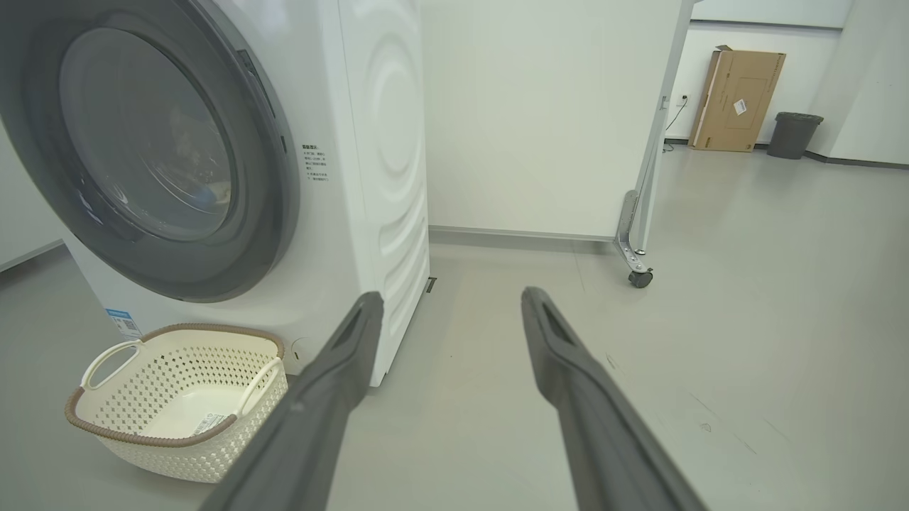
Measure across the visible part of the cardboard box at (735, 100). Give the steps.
Actual span ~ 54.5 cm
Opposite edges: (703, 91), (767, 109)
Span in pixels = sqrt((767 - 703)**2 + (109 - 91)**2) = 66 px
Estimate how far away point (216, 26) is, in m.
0.366
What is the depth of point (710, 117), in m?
2.770
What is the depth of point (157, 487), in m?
0.516
